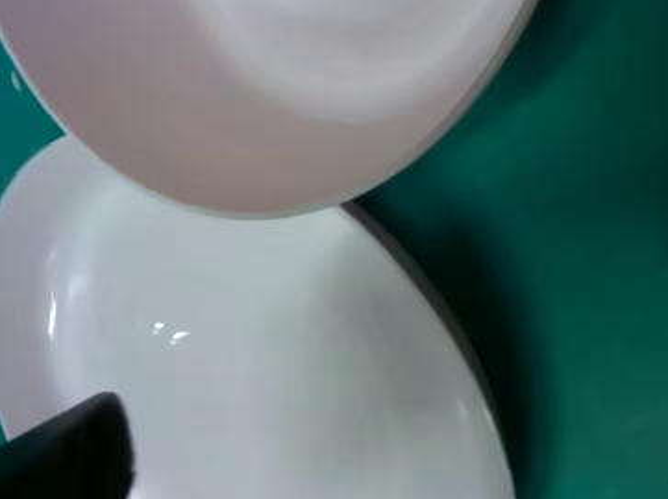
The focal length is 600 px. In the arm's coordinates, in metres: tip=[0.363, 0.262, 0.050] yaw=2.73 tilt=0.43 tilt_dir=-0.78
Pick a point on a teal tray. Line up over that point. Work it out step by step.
Teal tray: at (591, 217)
Where the gripper would land: (500, 295)
Gap right in the image ≈ 0.020 m
Gap up in the image ≈ 0.022 m
Image right, in the arm's axes = (cos(yaw), sin(yaw)) = (cos(2.73), sin(2.73)) = (-0.916, 0.400)
Image up, in the arm's axes = (-sin(yaw), cos(yaw)) = (-0.400, -0.916)
Move = gap right * image right + gap up * image up = 0.020 * (-0.916, 0.400) + 0.022 * (-0.400, -0.916) = (-0.027, -0.012) m
Target = tip + move = (0.363, 0.262) + (-0.027, -0.012) = (0.336, 0.250) m
Distance to move = sqrt((-0.027)^2 + (-0.012)^2) = 0.030 m
Lined up to begin with (within 0.02 m)? 0.030 >= 0.02, so no
